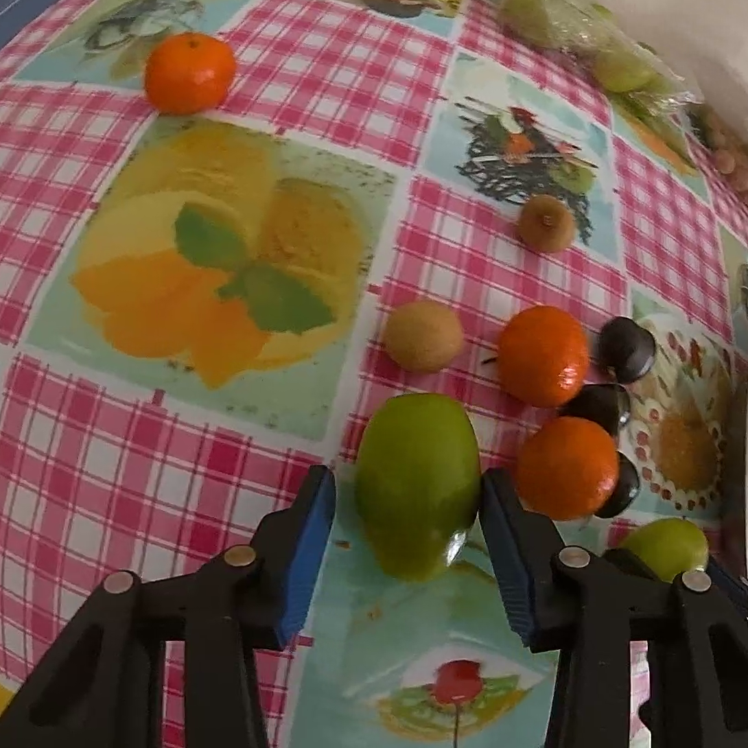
**Out of the green fruit at x=416, y=487 and the kiwi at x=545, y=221, which is bigger in real life?**
The green fruit.

**Does the kiwi have to move farther from or closer to the camera to get to the green fruit at x=416, y=487?**
Closer.

**Which way, up or down in the image, would the green fruit at x=416, y=487 have to slide to end up at the kiwi?**
Up.

**Is the green fruit at x=416, y=487 sitting left or right of the orange at x=541, y=344 in the photo?**
Left.

**Given the location of the orange at x=541, y=344, what camera-frame translation (left/right, up/down, forward/back) would bring the kiwi at x=545, y=221 to it?**
1.3 cm left / 5.2 cm down / 2.5 cm back.

